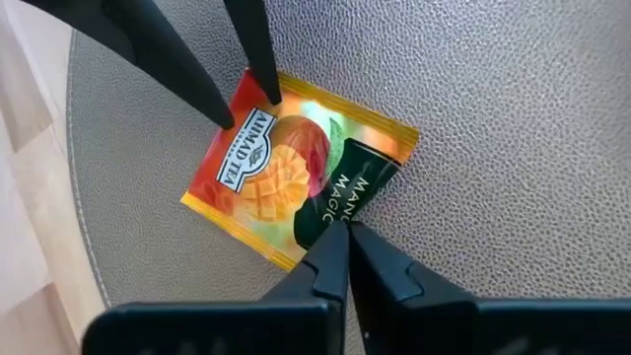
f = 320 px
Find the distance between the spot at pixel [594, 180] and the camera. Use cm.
Around 9.6 centimetres.
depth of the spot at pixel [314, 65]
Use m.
Roughly 0.123 metres.
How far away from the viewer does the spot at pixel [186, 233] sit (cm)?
Roughly 13.7 centimetres.
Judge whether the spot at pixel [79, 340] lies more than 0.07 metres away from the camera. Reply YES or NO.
YES.
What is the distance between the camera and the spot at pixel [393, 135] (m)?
Roughly 0.110 metres from the viewpoint.
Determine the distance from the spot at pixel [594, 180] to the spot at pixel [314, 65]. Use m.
~0.100 metres
